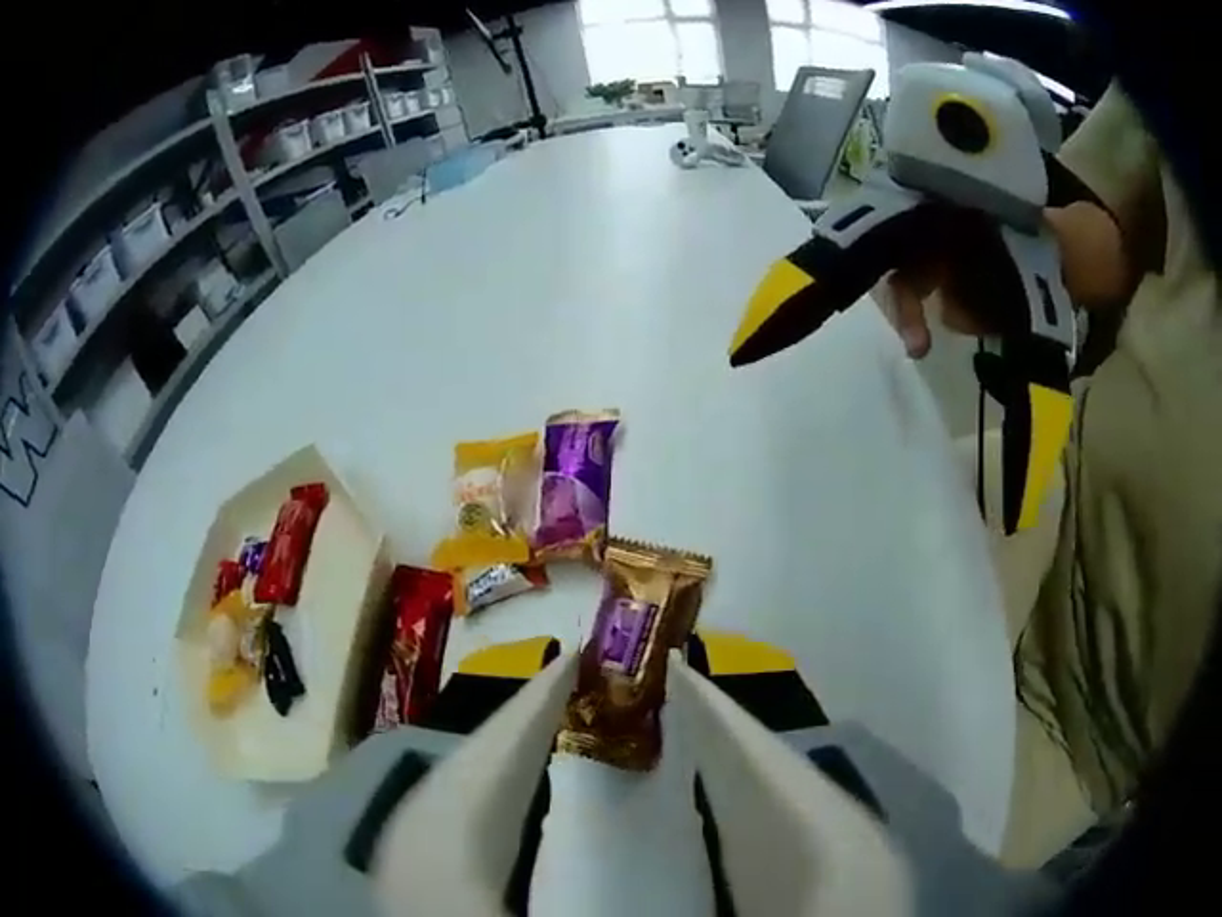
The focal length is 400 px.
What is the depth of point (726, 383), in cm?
21.7
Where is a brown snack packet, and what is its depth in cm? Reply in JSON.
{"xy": [655, 583], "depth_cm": 14.1}
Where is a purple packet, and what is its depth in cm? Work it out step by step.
Position in the image: (575, 495)
Edge pixels: (542, 480), (610, 487)
Span in pixels = sqrt((610 - 542)^2 + (487 - 480)^2) = 68 px
Real span: about 3.0 cm
Distance from the camera = focal length * real span / span in pixels = 400 * 3.0 / 68 = 17.6 cm
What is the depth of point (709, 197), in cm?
42.7
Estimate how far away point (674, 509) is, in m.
0.175
